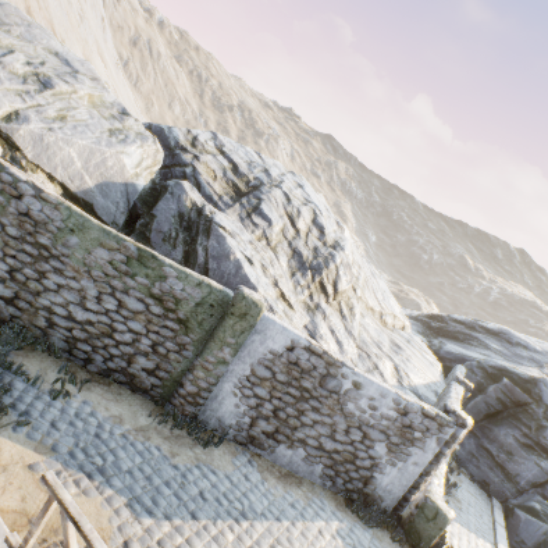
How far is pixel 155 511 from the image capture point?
721 centimetres

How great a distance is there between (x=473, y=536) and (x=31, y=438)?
1267cm

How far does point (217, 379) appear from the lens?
9.76 m

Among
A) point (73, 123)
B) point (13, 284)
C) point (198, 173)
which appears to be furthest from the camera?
point (198, 173)

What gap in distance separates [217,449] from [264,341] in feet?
8.46

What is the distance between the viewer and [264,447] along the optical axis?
1046cm

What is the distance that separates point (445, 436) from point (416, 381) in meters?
6.15

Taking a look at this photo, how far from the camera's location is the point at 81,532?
476 centimetres

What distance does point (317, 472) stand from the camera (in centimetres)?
1078

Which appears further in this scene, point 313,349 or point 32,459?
point 313,349

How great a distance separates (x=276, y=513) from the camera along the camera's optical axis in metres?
8.97

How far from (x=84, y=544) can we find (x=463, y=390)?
13.8 meters

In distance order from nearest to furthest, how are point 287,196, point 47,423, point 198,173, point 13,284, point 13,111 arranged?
point 47,423 < point 13,284 < point 13,111 < point 198,173 < point 287,196

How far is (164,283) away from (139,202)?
14.1 ft

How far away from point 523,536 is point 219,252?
14.1 metres

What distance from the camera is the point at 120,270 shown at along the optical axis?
9.08 meters

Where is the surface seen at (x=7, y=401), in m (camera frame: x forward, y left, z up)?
(7.41, 4.56, -2.18)

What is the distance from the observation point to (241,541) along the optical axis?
7751mm

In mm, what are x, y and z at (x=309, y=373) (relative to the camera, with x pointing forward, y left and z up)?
(10118, -779, -2246)

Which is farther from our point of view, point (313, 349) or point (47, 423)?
point (313, 349)

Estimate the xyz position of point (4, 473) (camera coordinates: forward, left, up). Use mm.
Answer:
(6198, 3849, -2850)

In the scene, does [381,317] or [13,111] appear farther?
[381,317]

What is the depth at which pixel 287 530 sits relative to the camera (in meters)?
8.72
